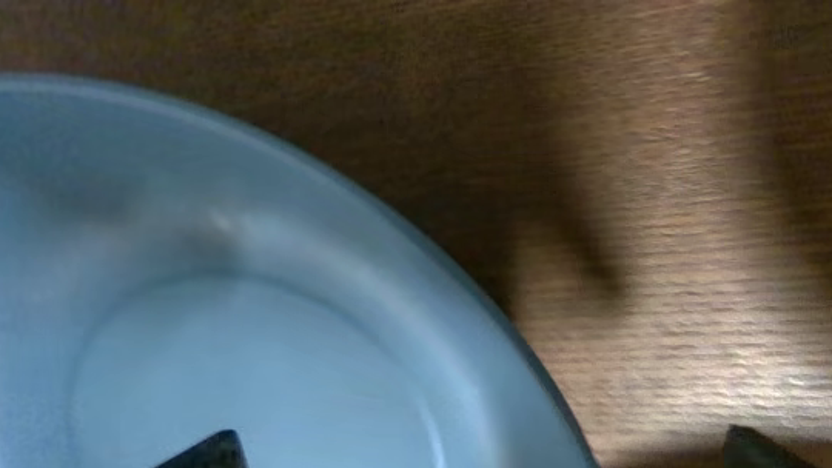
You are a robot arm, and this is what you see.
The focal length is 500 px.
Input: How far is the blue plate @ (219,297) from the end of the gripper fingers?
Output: 3.3 in
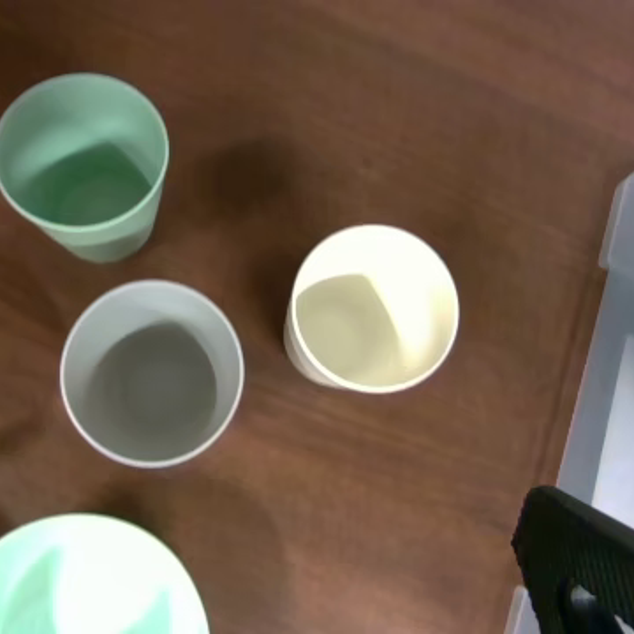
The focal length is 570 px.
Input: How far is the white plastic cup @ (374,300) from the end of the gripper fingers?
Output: 9.7 in
